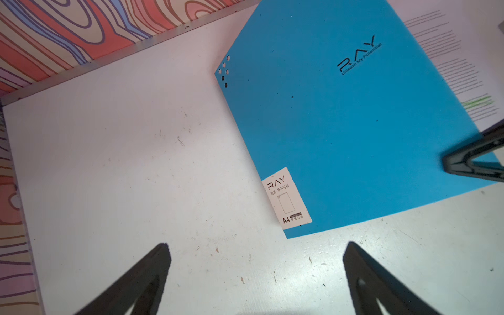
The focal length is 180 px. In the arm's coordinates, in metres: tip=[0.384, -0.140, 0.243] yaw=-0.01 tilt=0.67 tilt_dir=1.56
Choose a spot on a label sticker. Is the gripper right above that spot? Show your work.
Label sticker: at (286, 199)
Going straight down, the gripper lands at: (251, 213)
Error right in the picture ~ 0.055 m
Error up in the picture ~ 0.024 m
Picture right, in the arm's axes = (cos(yaw), sin(yaw)) = (cos(-0.01), sin(-0.01)) = (1.000, -0.010)
Picture up, in the arm's axes = (-sin(yaw), cos(yaw)) = (0.010, 1.000)
Move = error right * picture right + error up * picture up = 0.055 * (1.000, -0.010) + 0.024 * (0.010, 1.000) = (0.055, 0.023) m
New position = tip + move = (0.384, -0.140) + (0.055, 0.023) = (0.439, -0.117) m
Length of the move = sqrt(0.055**2 + 0.023**2) = 0.060 m
Lined up (within 0.02 m)? 0.060 >= 0.02, so no
